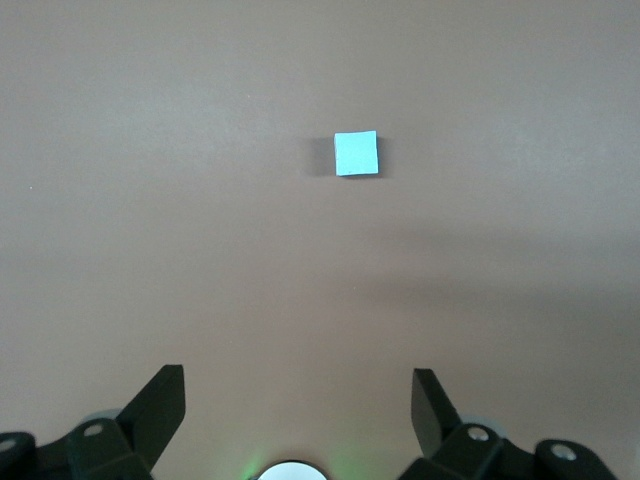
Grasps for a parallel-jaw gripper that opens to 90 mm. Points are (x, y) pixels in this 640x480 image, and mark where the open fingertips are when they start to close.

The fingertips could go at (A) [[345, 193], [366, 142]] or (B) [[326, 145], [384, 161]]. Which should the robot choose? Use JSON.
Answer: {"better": "B", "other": "finger_hits_object"}

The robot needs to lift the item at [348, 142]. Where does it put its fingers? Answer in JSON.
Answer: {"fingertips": [[328, 157], [381, 152]]}

